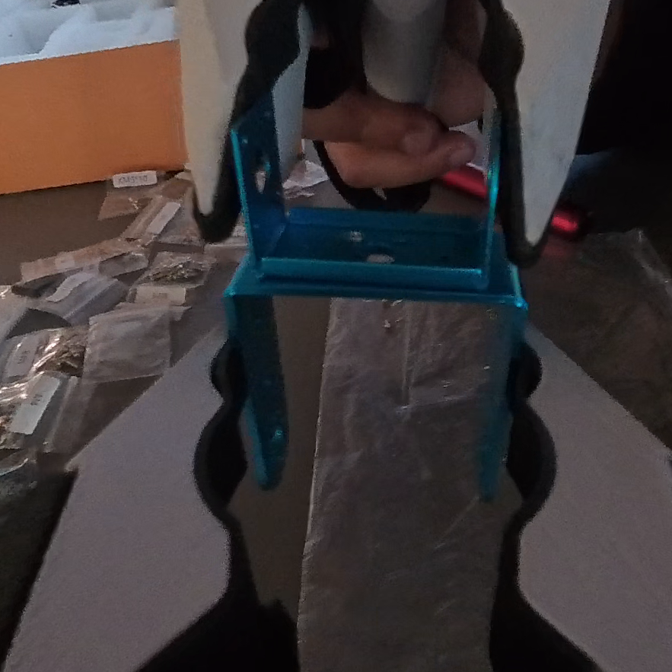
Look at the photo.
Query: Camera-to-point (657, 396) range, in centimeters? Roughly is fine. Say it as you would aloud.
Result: Twenty-five centimetres
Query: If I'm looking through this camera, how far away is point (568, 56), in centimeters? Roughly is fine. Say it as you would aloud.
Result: Eleven centimetres
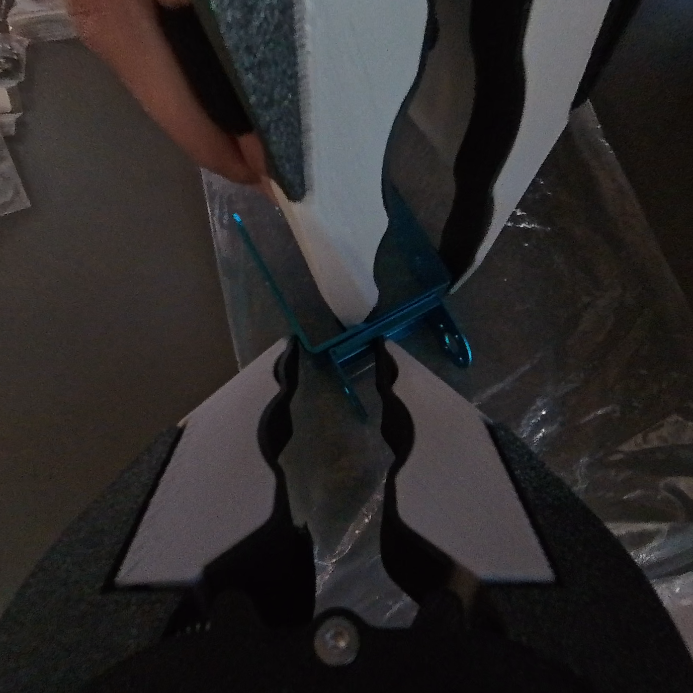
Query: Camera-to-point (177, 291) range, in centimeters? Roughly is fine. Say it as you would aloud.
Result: Seventeen centimetres
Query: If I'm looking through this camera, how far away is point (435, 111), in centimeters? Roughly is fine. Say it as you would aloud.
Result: Thirteen centimetres
